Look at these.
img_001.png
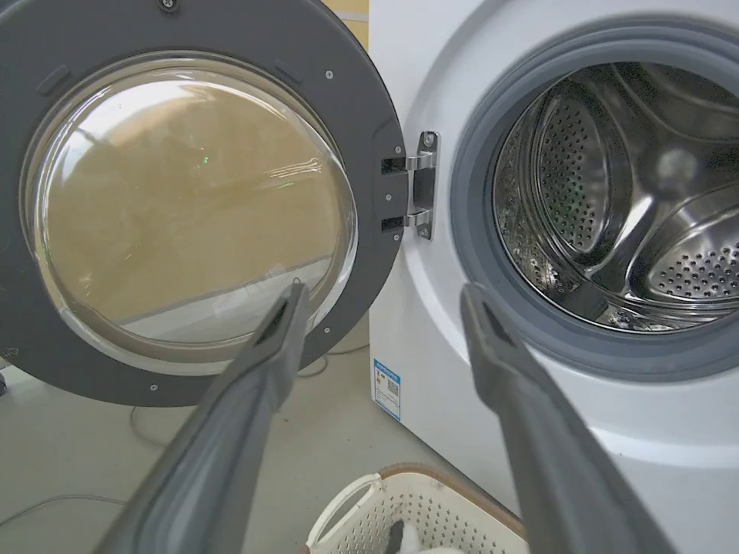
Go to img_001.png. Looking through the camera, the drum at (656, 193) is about 608 mm away.
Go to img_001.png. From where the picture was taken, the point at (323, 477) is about 645 mm away.
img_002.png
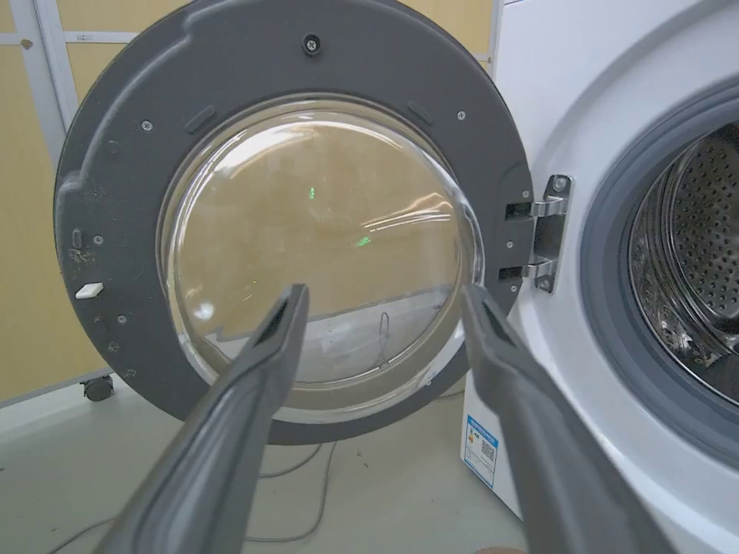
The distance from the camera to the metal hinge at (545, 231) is 432 mm.
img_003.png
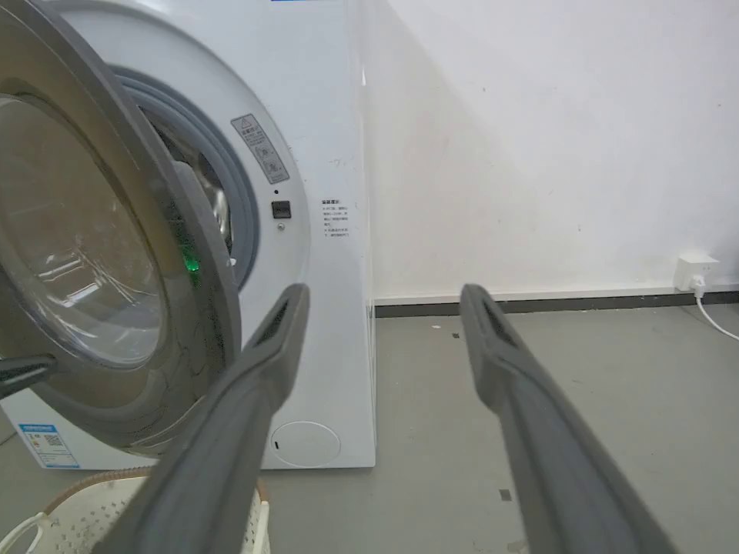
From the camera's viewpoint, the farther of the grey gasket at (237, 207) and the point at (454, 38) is the point at (454, 38).
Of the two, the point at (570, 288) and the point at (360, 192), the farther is the point at (570, 288).
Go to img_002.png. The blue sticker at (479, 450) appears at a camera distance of 622 mm.
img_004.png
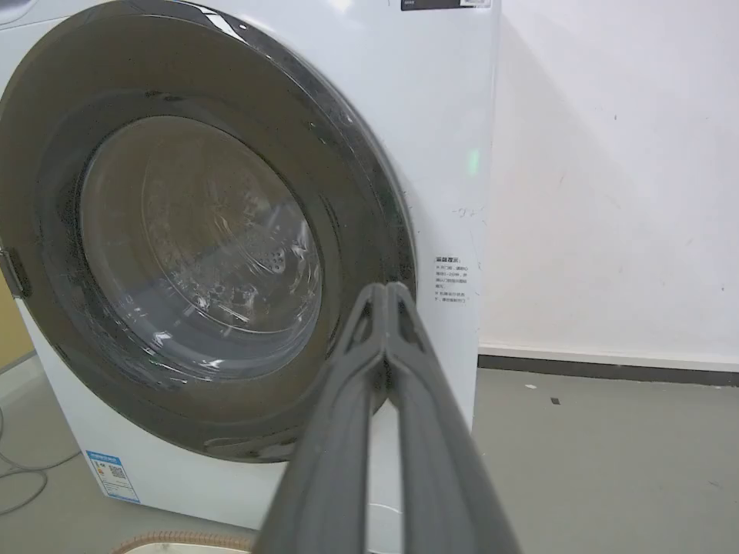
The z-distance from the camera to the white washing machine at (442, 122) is 304 mm.
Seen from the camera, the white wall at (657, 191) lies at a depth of 732 mm.
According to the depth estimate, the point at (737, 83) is 635 mm from the camera.
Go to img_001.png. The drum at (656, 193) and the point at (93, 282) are 791 mm apart.
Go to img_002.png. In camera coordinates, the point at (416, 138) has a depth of 337 mm.
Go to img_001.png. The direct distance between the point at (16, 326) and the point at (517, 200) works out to 769 mm.
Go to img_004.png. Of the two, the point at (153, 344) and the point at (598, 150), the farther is the point at (598, 150).
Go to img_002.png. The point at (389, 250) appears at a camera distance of 354 mm.
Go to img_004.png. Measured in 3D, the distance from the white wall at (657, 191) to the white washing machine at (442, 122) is 676 mm.
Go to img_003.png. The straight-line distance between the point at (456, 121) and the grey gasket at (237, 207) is 620 mm.
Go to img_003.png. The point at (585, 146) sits 893 mm from the camera.
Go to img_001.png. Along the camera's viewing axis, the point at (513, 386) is 75 mm out.
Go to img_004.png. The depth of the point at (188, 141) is 392 mm.
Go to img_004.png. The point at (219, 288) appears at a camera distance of 478 mm.
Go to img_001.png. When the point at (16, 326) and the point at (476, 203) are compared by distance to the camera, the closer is the point at (16, 326).
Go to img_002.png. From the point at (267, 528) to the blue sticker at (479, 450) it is 370 mm.
